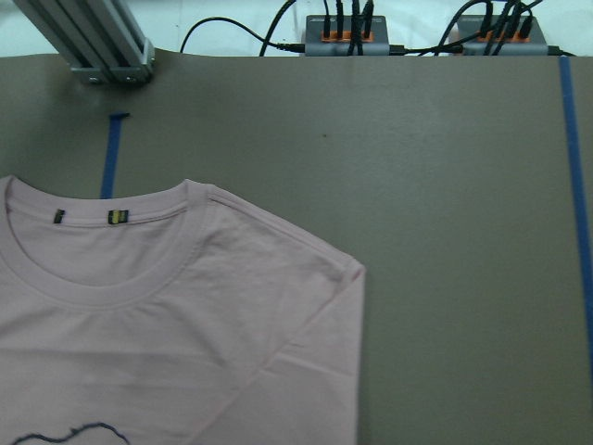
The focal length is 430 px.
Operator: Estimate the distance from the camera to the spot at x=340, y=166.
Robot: Roughly 0.370 m from the viewpoint.
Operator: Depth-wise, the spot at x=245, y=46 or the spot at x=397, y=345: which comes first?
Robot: Looks like the spot at x=397, y=345.
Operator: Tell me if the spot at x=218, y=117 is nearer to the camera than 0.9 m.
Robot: Yes.
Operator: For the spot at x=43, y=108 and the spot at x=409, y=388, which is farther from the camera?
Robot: The farther one is the spot at x=43, y=108.
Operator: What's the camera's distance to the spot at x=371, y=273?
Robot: Approximately 0.350 m.
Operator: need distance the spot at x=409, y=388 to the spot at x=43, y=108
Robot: Approximately 0.395 m.
